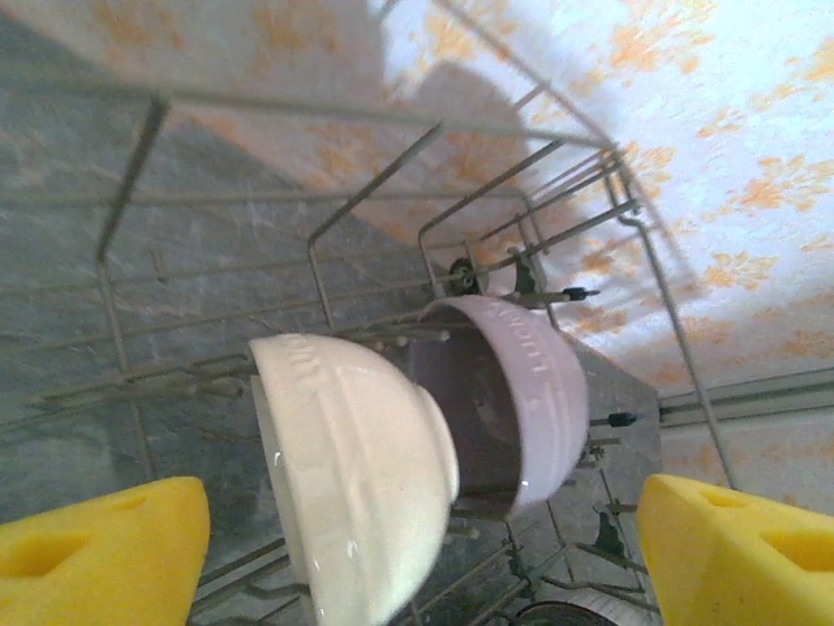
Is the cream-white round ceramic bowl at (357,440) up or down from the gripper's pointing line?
For pointing at the cream-white round ceramic bowl at (357,440), the required vertical shift in the gripper's own frame is down.
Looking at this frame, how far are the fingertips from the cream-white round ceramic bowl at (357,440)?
The Euclidean distance from the gripper fingertips to the cream-white round ceramic bowl at (357,440) is 2.5 inches.
